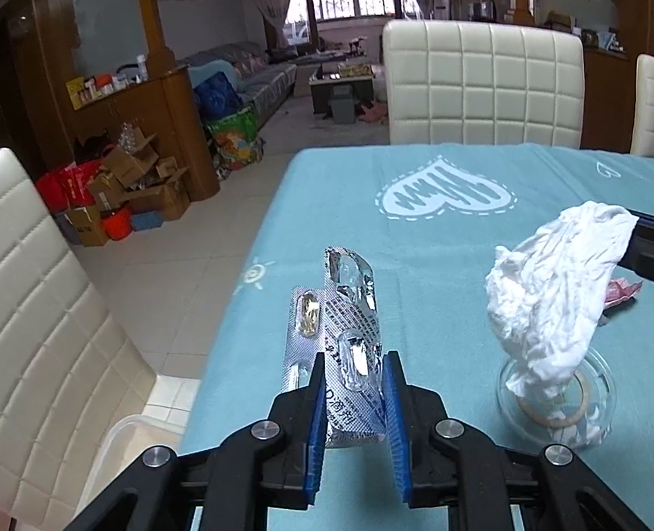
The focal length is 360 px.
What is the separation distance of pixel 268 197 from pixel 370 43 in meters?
4.25

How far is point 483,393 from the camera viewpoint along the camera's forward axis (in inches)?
8.08

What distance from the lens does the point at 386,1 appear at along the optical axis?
4378mm

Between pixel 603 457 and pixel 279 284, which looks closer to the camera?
pixel 603 457

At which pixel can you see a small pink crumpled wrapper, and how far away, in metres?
[620,293], 0.217 metres

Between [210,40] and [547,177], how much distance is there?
462.1 centimetres

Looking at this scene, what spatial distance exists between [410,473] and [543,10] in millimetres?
2721

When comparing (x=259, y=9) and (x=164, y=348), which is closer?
(x=164, y=348)

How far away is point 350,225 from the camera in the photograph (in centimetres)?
37.3

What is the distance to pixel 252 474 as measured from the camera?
0.06 meters

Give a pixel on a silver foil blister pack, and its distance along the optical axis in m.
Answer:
(341, 334), 0.123 m

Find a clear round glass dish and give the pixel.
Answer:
[558,393]

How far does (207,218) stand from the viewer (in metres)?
2.02

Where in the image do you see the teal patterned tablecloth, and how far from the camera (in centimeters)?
(473, 261), 30.2 centimeters

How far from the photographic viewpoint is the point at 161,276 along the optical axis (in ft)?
5.44

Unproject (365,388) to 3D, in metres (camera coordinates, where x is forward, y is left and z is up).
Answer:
(0.115, -0.012, -0.041)

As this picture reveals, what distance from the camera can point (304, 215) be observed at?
40.2 cm

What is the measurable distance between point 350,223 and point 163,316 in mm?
1329

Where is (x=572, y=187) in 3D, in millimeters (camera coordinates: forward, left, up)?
(383, -321, 106)

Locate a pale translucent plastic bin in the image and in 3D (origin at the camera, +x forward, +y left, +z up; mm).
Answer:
(124, 442), at (378, 275, -232)

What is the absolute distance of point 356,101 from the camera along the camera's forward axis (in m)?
2.92

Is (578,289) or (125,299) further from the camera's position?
(125,299)

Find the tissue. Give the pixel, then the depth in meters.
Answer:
(553, 302), 0.086 meters
